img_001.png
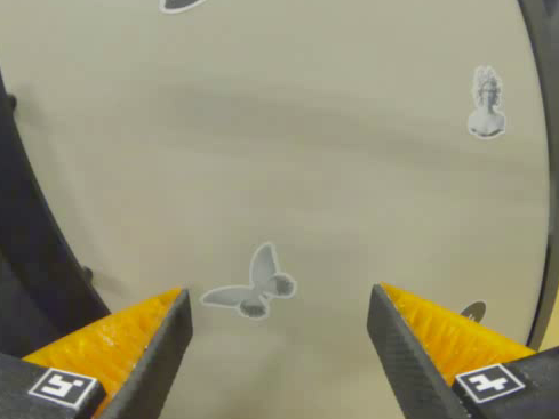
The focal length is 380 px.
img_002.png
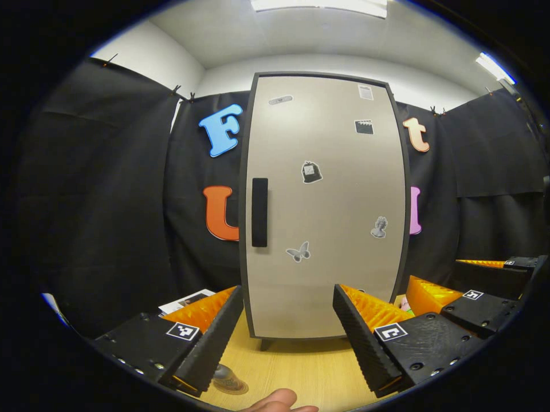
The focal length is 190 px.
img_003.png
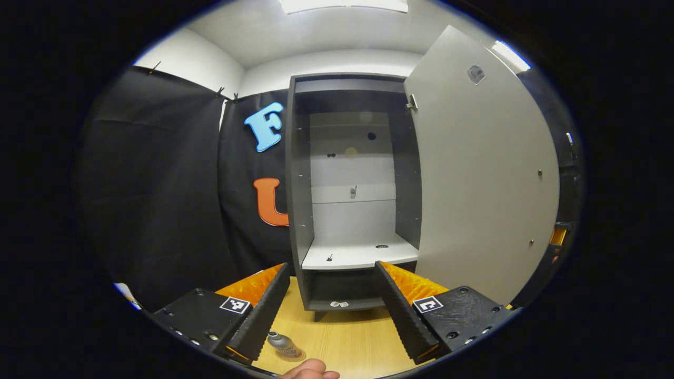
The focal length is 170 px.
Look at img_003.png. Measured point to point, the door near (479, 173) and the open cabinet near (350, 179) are 0.474 meters apart.
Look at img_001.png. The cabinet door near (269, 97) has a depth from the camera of 0.194 meters.
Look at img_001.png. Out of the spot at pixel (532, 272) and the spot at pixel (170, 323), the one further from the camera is the spot at pixel (532, 272).
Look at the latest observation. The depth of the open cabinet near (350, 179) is 0.636 meters.
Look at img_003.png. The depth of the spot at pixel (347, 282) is 0.559 meters.
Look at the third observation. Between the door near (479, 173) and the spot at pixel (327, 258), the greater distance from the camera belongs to the spot at pixel (327, 258).
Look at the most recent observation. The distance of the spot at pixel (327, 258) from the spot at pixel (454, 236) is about 0.332 meters.
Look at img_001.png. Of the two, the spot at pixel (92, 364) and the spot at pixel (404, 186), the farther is the spot at pixel (404, 186).
